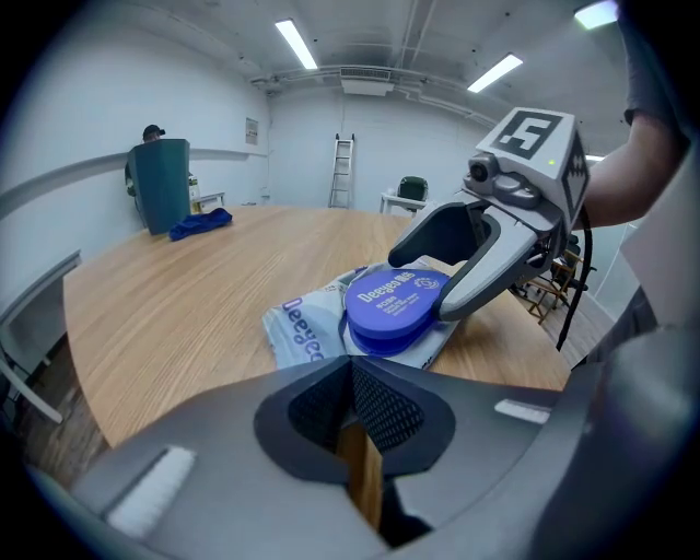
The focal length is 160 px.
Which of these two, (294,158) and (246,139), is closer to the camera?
(246,139)

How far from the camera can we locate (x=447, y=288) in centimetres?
10.0

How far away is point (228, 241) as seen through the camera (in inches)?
11.86

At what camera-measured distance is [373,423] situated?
0.240 ft

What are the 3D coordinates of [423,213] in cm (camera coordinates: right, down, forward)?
(8.0, -6.6, 16.2)

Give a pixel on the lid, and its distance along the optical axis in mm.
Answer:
(394, 305), 127 mm

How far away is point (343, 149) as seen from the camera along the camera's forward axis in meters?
3.051

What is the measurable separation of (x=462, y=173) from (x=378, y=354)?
4.504m

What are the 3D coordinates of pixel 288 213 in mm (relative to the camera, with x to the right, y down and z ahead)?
(-213, -215, 539)

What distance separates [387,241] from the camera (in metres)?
0.347

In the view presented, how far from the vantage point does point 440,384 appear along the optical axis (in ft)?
0.193

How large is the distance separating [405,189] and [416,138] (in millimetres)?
2485

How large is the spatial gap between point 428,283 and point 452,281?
0.126ft

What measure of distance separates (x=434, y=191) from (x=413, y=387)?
4214 mm

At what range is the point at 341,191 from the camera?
3482mm

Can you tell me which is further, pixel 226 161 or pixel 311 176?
pixel 311 176

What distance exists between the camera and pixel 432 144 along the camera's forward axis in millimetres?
2779

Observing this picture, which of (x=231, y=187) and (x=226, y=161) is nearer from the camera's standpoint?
(x=226, y=161)
